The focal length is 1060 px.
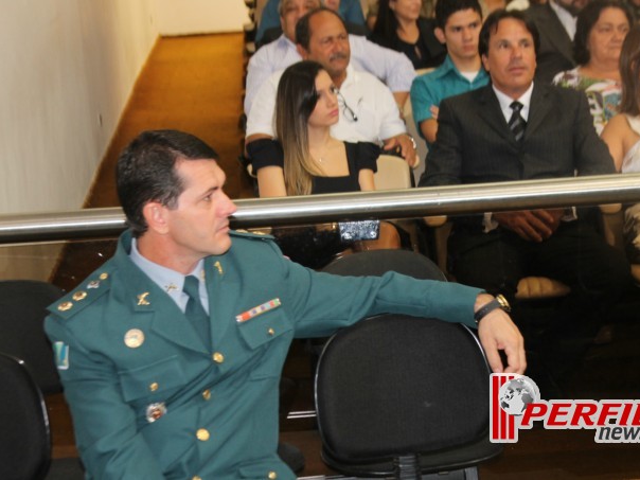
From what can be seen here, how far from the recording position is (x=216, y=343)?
87.4 inches

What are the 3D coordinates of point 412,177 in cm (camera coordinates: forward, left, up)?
(428, -38, 25)

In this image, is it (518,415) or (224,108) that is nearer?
(518,415)

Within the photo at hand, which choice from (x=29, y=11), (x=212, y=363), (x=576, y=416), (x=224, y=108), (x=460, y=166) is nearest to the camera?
(x=212, y=363)

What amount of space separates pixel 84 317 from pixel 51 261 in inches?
25.6

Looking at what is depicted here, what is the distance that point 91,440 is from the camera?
2.08 metres

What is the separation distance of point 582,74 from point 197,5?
21.9 ft

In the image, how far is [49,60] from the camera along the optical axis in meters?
5.07

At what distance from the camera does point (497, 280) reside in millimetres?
2898

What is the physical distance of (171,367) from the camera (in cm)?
217

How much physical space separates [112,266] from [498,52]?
240 centimetres

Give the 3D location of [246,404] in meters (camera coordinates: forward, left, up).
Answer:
(2.25, 0.16, -0.35)

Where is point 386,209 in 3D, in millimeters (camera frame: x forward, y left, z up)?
(2702, -169, 78)

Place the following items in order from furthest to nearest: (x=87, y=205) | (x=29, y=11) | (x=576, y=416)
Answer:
(x=87, y=205), (x=29, y=11), (x=576, y=416)

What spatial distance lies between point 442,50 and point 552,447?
258cm

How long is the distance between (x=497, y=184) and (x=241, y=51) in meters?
7.26

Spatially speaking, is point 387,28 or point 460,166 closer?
point 460,166

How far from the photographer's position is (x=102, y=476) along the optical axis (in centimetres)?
208

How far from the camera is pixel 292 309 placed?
2.33 meters

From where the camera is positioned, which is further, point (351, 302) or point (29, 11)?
point (29, 11)

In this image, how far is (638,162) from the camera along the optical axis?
402cm

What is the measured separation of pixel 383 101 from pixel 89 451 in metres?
2.60

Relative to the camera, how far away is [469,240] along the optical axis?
2.83 m
